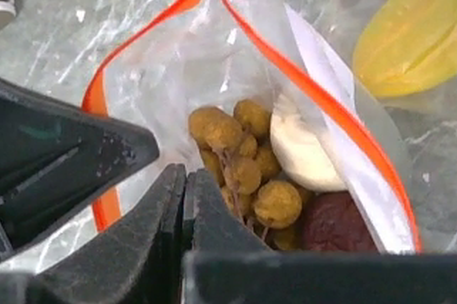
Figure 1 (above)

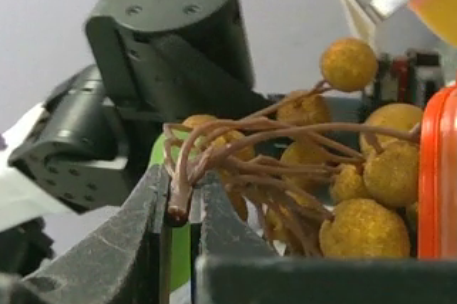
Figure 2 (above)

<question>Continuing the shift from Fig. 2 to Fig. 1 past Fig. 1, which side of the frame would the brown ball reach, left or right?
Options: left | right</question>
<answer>left</answer>
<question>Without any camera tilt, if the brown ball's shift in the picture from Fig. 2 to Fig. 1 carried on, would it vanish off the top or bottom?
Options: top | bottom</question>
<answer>bottom</answer>
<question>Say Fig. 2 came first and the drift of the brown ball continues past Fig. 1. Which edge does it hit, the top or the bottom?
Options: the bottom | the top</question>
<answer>the bottom</answer>
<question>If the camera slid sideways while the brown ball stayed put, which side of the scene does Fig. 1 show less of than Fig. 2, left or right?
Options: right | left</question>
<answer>left</answer>
